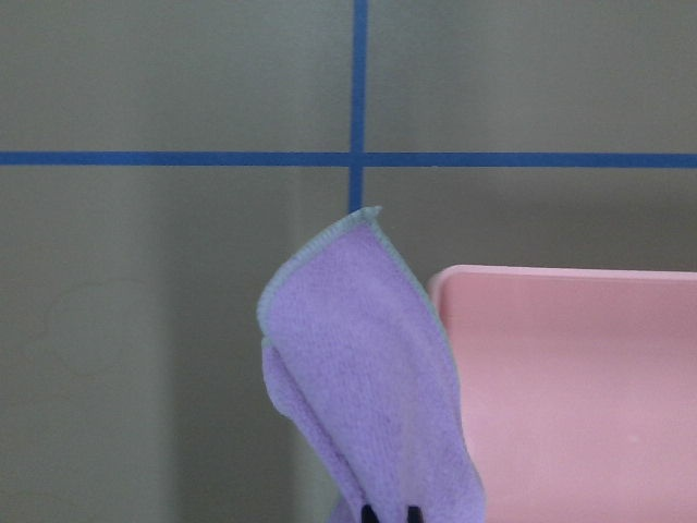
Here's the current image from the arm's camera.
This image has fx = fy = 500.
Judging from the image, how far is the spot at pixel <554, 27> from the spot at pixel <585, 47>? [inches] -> 1.0
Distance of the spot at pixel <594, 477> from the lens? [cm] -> 35.7
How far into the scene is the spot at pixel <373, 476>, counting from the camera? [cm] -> 16.8
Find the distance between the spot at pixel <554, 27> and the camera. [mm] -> 355
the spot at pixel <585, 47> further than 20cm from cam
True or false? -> True.
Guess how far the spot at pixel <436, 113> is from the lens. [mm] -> 360
